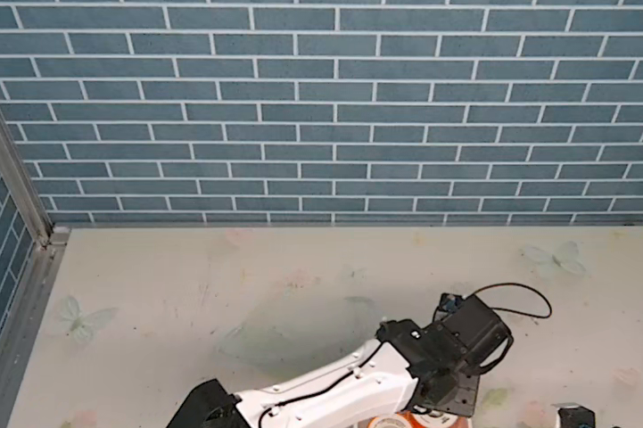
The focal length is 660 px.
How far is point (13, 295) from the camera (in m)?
1.188
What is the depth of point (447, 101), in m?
1.061
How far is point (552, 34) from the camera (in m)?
0.980
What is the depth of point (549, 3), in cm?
94.4
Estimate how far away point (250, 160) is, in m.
1.154
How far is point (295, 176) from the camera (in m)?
1.186
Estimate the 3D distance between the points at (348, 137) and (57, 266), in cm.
56.9
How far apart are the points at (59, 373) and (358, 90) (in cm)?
65.4
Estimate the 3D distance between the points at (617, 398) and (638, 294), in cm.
22.5
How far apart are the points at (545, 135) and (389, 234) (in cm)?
32.3
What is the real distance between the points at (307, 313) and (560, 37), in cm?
58.8
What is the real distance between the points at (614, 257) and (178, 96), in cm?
82.7
